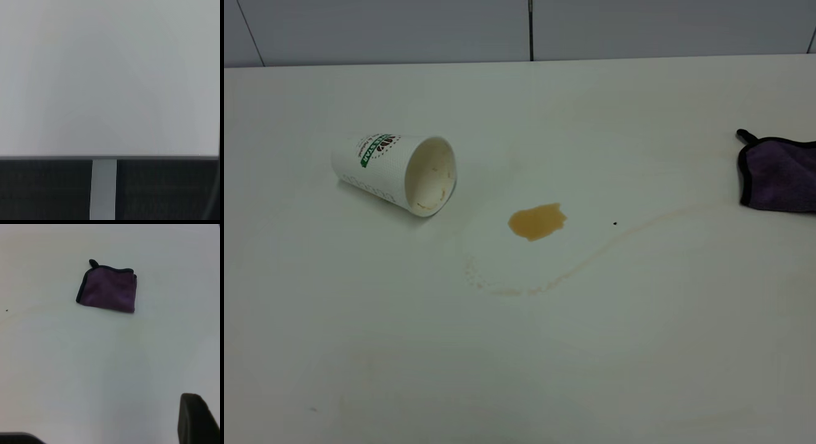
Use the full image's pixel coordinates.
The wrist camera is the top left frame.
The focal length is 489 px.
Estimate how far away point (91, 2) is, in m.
0.54
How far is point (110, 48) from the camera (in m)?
0.52
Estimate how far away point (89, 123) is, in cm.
48.5
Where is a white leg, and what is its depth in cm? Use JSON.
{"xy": [102, 192], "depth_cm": 129.0}
